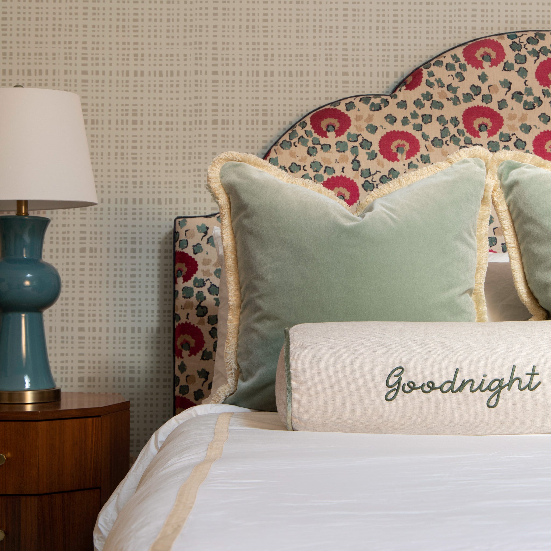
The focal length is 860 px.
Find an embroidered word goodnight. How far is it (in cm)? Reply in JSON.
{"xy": [464, 384], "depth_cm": 165.7}
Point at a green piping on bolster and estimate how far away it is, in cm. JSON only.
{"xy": [288, 380], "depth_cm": 167.4}
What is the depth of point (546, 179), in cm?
203.1
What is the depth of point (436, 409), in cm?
165.1
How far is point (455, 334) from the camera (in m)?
1.694
